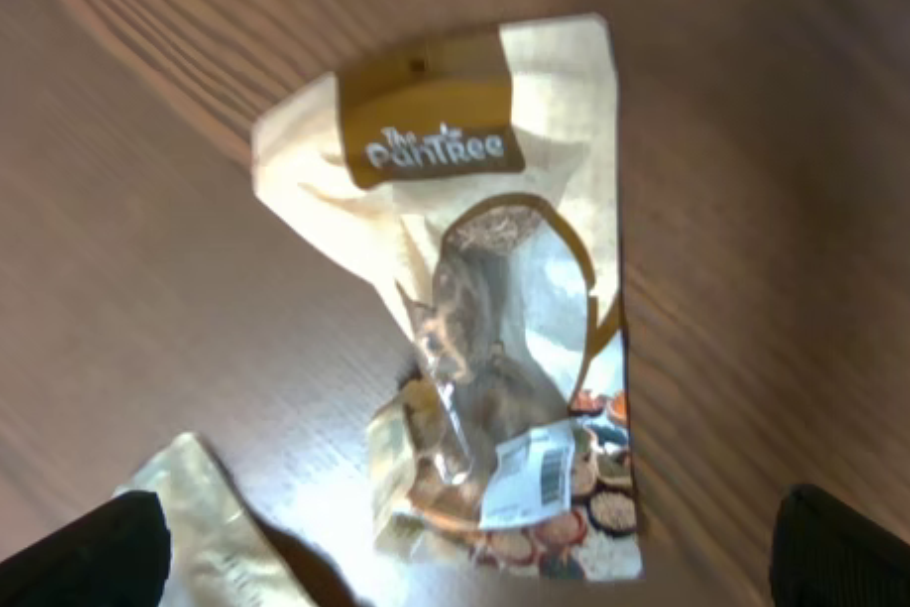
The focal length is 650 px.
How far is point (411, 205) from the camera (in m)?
0.232
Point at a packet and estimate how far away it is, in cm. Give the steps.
Location: (435, 153)
Edge pixels: (430, 40), (457, 559)
Apparent span = √((457 − 430)² + (559 − 40)²) = 520 px
Actual span ≈ 21.3 cm
Distance = focal length × actual span / apparent span = 650 × 21.3 / 520 = 26.6 cm
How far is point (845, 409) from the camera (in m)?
0.269
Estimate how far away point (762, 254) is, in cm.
26.8
